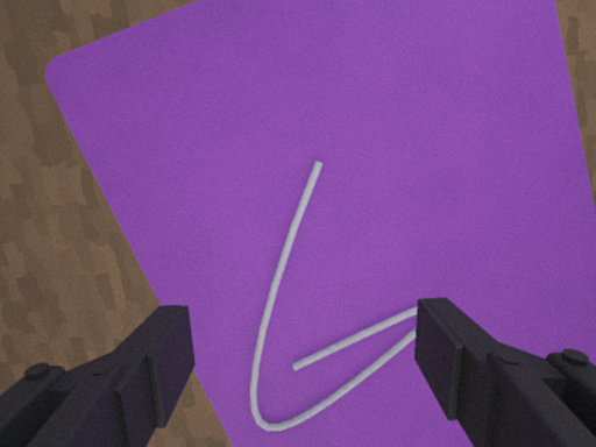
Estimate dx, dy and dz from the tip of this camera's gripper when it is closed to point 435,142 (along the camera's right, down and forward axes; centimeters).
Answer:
(10.9, -10.3, 14.7)

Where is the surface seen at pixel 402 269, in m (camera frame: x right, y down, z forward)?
(0.090, 0.040, 0.276)

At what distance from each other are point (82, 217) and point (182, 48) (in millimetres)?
151

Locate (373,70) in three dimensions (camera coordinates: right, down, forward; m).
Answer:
(0.057, -0.117, 0.244)

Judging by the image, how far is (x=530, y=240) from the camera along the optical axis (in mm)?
278

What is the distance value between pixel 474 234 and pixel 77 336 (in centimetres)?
34.8

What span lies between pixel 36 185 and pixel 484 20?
0.365 meters

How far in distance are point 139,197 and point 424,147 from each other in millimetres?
230

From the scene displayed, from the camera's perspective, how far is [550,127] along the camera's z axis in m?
0.261

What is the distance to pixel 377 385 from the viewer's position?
0.970 feet

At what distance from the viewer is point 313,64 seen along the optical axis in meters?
0.241

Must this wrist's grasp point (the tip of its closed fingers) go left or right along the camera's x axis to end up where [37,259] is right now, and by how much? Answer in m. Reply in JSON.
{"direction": "left", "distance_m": 0.210}

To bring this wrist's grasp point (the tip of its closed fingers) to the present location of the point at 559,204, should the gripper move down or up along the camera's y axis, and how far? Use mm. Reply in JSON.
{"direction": "up", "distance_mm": 54}

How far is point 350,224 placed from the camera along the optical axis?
0.266m

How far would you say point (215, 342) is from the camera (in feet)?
0.911

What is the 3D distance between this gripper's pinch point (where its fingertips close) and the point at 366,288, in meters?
0.177

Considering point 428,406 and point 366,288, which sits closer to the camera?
point 366,288

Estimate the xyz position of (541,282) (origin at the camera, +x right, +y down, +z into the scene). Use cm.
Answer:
(21.9, 5.3, 28.7)

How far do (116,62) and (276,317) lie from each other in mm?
233

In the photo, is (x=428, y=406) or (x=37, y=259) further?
(x=428, y=406)

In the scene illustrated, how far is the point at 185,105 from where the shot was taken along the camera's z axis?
24.1 centimetres

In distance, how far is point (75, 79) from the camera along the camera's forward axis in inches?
9.16

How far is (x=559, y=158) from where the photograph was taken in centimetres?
26.7

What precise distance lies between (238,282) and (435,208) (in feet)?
0.581
